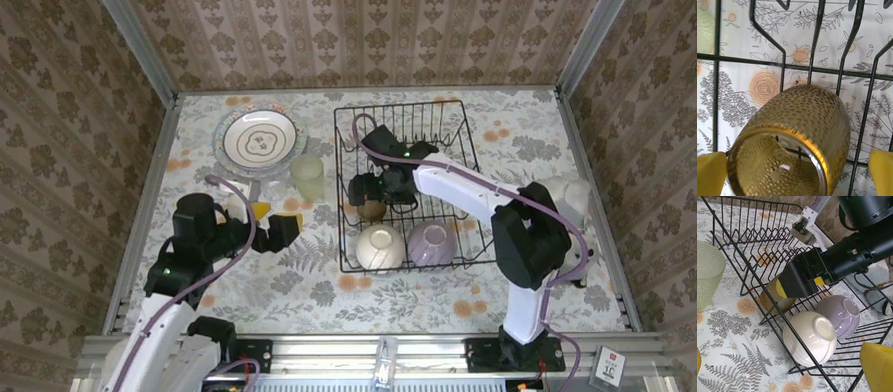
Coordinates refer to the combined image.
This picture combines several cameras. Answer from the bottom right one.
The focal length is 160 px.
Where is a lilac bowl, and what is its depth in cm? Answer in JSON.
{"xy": [838, 316], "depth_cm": 36.3}
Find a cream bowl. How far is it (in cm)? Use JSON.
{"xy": [809, 337], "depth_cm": 28.6}
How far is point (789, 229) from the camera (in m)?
0.660
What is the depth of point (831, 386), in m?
0.197
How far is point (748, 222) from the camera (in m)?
0.553
